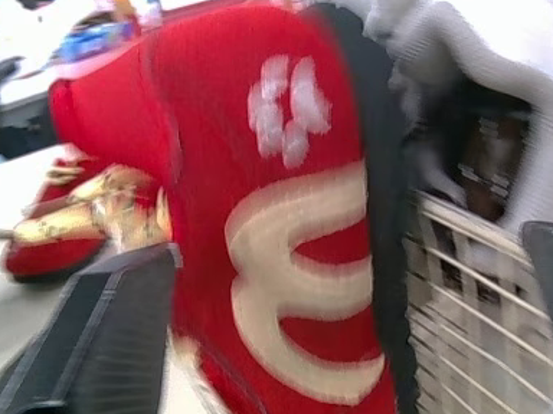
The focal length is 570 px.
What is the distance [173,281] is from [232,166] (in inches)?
1.64

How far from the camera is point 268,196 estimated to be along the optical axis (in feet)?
0.46

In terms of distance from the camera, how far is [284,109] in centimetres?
13.7

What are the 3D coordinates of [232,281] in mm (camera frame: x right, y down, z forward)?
(-11, 19, 148)

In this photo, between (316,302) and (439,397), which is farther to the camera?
(439,397)

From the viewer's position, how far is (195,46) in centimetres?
13.3

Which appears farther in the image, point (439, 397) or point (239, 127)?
point (439, 397)

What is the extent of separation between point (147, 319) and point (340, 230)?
6.8 cm

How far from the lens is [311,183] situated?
0.14 m

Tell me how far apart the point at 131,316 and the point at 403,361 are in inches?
4.28

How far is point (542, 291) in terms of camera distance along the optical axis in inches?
3.78

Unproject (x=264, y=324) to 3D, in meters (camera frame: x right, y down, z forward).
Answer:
(-0.003, 0.032, 0.154)

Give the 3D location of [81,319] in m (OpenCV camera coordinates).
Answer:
(-0.025, 0.015, 0.073)

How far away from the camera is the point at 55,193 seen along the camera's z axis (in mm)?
496

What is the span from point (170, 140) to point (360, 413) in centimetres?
9.9

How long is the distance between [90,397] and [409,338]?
121 mm

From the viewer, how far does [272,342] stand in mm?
157

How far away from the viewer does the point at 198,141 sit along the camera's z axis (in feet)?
0.44

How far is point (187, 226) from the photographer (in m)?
0.14
